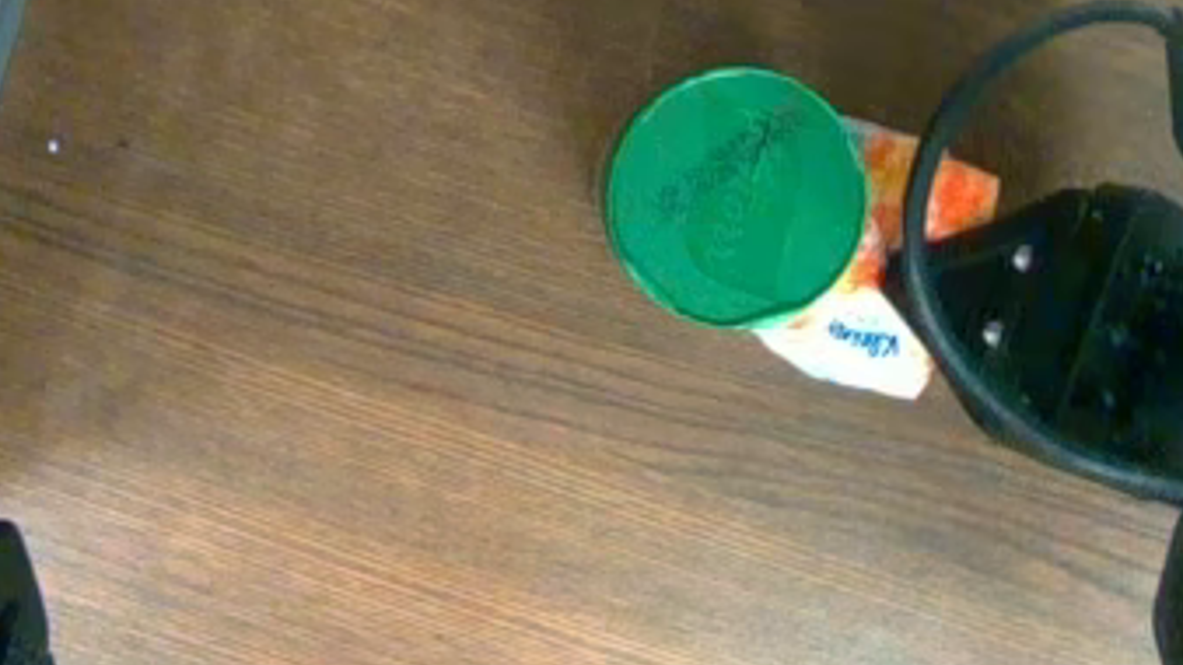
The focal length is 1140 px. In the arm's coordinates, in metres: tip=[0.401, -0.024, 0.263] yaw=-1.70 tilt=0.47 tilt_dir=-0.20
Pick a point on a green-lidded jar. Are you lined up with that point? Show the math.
Green-lidded jar: pixel (733, 173)
Where the gripper would land: (574, 293)
Error right in the picture ≈ 0.040 m
Error up in the picture ≈ 0.037 m
Picture right, in the arm's axes = (cos(yaw), sin(yaw)) = (cos(-1.70), sin(-1.70)) = (-0.129, -0.992)
Picture up, in the arm's axes = (-sin(yaw), cos(yaw)) = (0.992, -0.129)
Move = error right × picture right + error up × picture up = 0.040 × (-0.129, -0.992) + 0.037 × (0.992, -0.129) = (0.032, -0.044) m
Goal = tip + move = (0.401, -0.024) + (0.032, -0.044) = (0.433, -0.068) m
Length of the move = √(0.032² + (-0.044)²) = 0.054 m
Lined up (within 0.02 m)? 0.054 ≥ 0.02, so no
